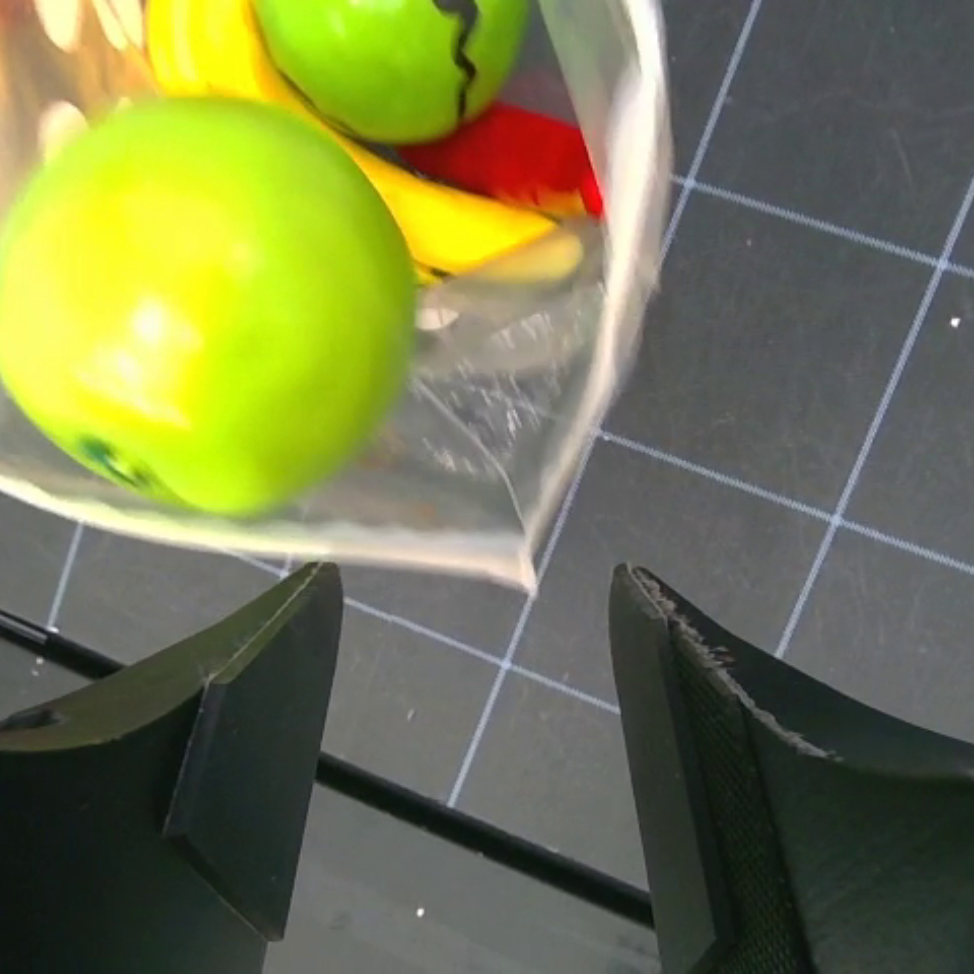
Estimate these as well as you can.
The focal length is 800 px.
1. open gripper how much for the food @ (x=201, y=309)?
0.073 m
2. Estimate the camera's range to the food @ (x=201, y=309).
0.127 m from the camera.
